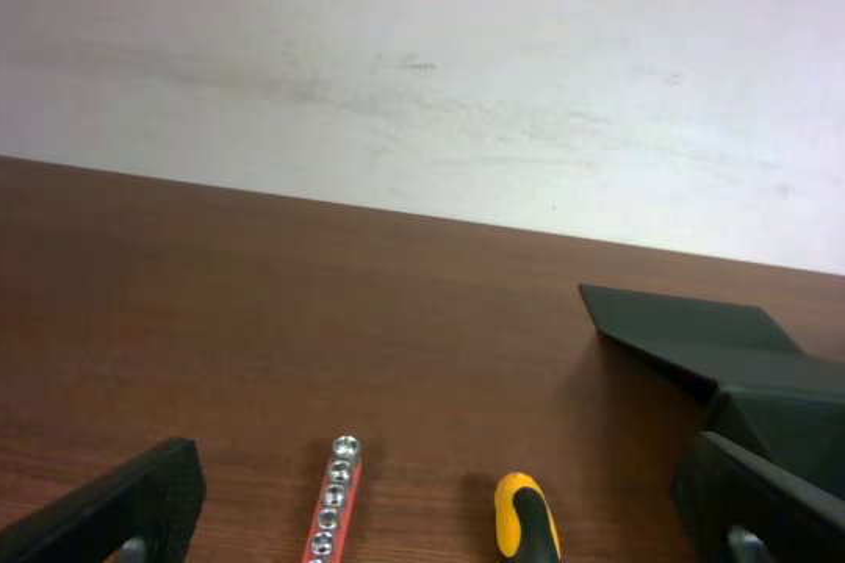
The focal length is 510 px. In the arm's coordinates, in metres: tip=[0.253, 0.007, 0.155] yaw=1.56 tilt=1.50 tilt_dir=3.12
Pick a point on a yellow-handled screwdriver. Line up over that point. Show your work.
Yellow-handled screwdriver: pixel (526, 524)
Spot straight below the gripper: below the image
Offset right in the image ~ 0.060 m
Offset up in the image ~ 0.087 m
Image right, in the arm's axes = (cos(yaw), sin(yaw)) = (cos(1.56), sin(1.56)) = (0.011, 1.000)
Image up, in the arm's axes = (-sin(yaw), cos(yaw)) = (-1.000, 0.011)
Move = offset right * image right + offset up * image up = 0.060 * (0.011, 1.000) + 0.087 * (-1.000, 0.011) = (-0.086, 0.061) m
Target = tip + move = (0.253, 0.007) + (-0.086, 0.061) = (0.167, 0.068) m
Length of the move = sqrt((-0.086)**2 + 0.061**2) = 0.105 m
Lined up to begin with (within 0.02 m)? 0.105 >= 0.02, so no
